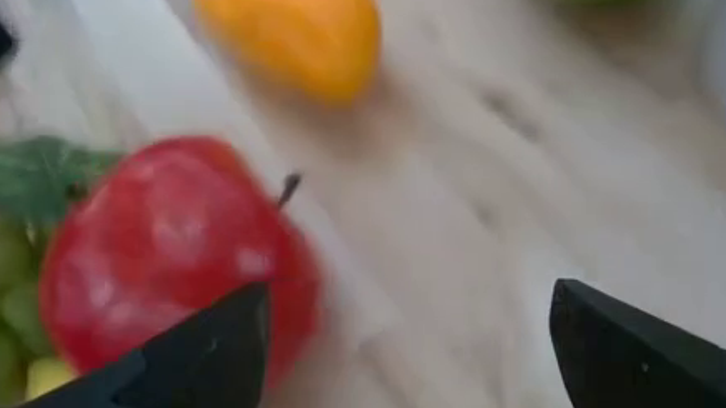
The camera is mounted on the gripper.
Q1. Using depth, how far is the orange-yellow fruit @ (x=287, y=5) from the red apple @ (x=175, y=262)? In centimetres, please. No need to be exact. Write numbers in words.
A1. eleven centimetres

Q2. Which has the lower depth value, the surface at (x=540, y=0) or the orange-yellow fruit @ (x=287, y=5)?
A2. the orange-yellow fruit @ (x=287, y=5)

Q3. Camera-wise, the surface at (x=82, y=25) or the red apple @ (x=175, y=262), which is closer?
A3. the red apple @ (x=175, y=262)

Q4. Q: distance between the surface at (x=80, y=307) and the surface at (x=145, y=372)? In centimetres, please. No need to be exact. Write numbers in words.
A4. eight centimetres

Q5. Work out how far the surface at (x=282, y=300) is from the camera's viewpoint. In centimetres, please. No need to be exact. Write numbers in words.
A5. fourteen centimetres

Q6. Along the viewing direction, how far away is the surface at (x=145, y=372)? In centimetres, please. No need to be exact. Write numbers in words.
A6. seven centimetres

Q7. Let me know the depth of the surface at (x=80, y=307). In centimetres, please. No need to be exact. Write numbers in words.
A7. fourteen centimetres

